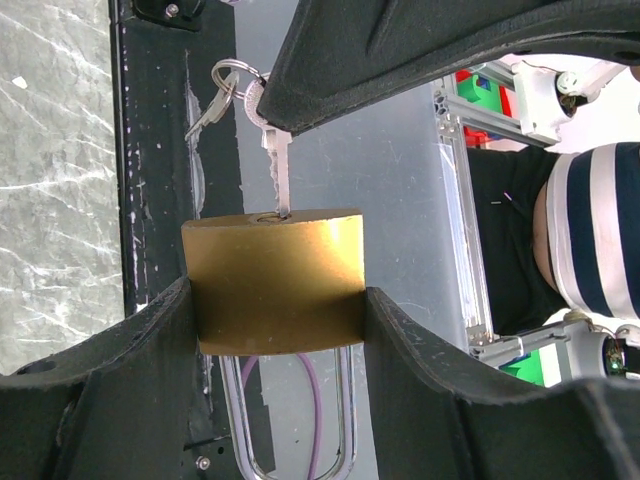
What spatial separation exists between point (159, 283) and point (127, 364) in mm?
335

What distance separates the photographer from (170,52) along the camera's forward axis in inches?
17.02

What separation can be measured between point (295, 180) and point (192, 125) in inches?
5.32

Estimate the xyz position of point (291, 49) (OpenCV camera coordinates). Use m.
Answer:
(-0.008, -0.054, 0.121)

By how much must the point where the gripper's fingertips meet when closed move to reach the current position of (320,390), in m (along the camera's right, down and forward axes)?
(0.012, 0.152, 0.338)

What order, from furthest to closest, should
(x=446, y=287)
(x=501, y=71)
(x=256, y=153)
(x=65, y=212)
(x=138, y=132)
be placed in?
1. (x=501, y=71)
2. (x=446, y=287)
3. (x=256, y=153)
4. (x=138, y=132)
5. (x=65, y=212)

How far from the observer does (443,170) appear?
0.723 metres

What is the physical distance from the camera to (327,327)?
5.48 inches

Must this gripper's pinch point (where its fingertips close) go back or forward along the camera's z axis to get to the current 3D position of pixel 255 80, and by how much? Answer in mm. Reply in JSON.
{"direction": "back", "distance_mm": 19}

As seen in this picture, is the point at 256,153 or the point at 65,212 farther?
the point at 256,153

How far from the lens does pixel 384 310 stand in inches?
4.56

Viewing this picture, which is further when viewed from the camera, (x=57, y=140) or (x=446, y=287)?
(x=446, y=287)

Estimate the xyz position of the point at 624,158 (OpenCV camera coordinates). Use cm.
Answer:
(59.2, -15.9, 85.4)

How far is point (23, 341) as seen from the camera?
31.9 cm

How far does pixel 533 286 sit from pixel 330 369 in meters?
0.627

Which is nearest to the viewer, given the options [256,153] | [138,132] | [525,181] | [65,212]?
[65,212]

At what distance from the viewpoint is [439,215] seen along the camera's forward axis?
2.274 feet

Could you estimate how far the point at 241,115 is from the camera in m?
0.475

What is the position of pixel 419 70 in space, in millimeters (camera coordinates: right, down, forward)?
(27, -46, 118)

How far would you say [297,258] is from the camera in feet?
0.436

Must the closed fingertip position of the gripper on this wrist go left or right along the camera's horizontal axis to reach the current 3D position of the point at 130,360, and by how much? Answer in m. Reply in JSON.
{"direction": "left", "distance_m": 0.024}

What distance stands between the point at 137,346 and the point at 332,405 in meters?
0.443

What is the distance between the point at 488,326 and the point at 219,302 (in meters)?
0.693

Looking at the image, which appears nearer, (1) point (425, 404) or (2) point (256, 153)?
(1) point (425, 404)

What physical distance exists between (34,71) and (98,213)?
12.9cm

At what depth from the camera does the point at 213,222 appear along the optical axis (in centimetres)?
14.3

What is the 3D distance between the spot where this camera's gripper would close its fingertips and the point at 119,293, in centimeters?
27.6
